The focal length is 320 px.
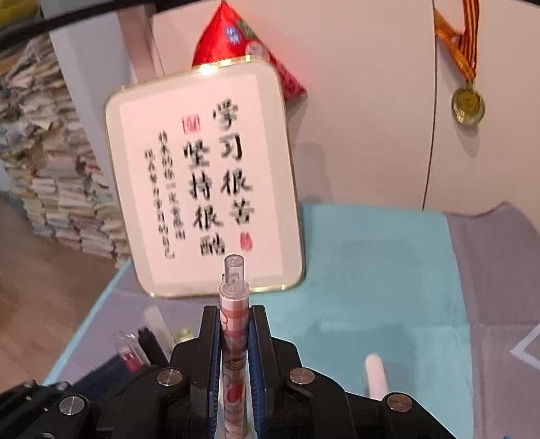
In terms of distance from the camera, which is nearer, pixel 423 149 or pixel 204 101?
pixel 204 101

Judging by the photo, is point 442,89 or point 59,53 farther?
point 59,53

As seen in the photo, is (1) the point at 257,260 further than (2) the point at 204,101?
Yes

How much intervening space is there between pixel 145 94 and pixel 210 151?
3.72 inches

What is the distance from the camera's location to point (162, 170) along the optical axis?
0.315m

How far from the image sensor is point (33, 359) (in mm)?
823

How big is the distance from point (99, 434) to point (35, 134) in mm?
1224

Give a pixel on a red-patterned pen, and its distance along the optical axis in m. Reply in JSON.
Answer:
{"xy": [233, 371], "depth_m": 0.111}

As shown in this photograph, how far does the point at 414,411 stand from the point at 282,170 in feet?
0.874

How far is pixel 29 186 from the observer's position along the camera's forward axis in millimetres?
1145

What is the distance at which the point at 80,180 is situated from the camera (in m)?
0.966

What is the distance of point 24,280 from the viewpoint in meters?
1.151

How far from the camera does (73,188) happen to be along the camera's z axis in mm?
1007

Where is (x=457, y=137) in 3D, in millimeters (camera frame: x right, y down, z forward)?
(338, -147, 488)

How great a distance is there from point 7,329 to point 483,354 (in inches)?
58.77

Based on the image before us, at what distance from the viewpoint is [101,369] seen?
145mm

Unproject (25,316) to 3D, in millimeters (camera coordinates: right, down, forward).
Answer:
(-993, 397, 981)

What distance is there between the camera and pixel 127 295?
35.6 cm
